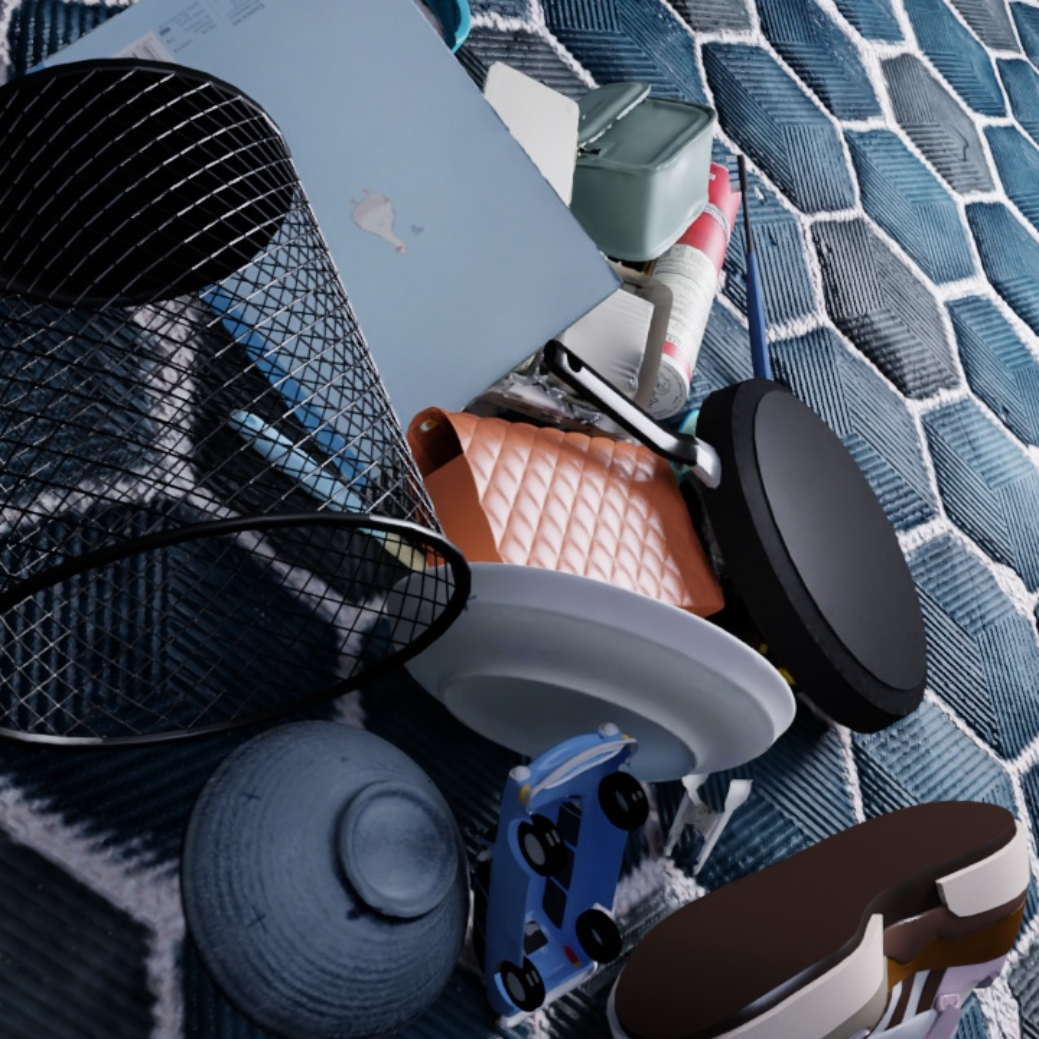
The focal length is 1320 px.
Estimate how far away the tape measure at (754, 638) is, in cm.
77.3
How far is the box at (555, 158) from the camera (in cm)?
73.3
